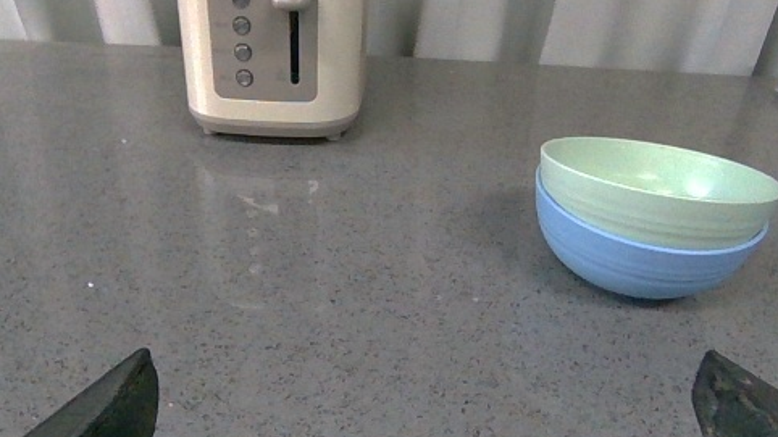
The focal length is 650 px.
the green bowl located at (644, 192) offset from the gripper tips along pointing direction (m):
0.221
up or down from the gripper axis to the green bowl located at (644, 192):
down
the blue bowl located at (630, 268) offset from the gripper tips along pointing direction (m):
0.218
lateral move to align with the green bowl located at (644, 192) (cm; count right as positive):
13.9
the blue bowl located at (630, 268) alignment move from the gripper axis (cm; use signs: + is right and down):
(14.0, 12.1)
